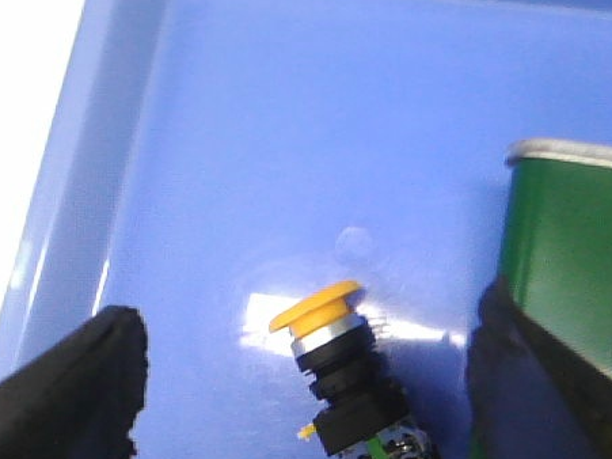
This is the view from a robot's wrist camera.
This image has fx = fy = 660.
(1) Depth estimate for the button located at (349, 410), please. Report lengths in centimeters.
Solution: 23.4
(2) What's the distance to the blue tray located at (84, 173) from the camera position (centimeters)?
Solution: 27.9
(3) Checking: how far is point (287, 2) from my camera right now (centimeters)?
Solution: 29.9
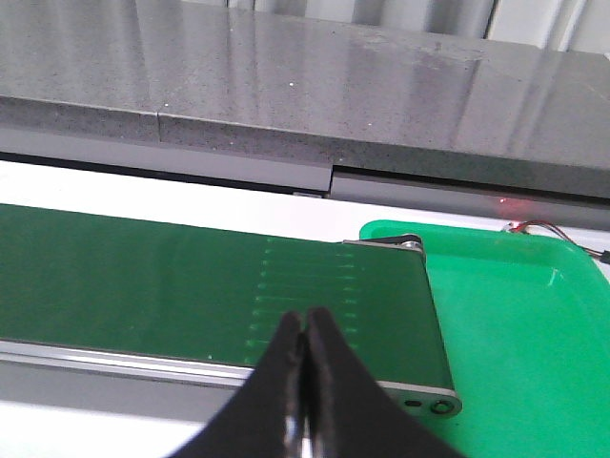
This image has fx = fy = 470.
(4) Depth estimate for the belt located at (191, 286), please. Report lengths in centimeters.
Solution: 37.4
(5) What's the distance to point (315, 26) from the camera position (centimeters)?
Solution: 98.5
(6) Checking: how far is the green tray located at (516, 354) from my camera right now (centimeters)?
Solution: 43.8
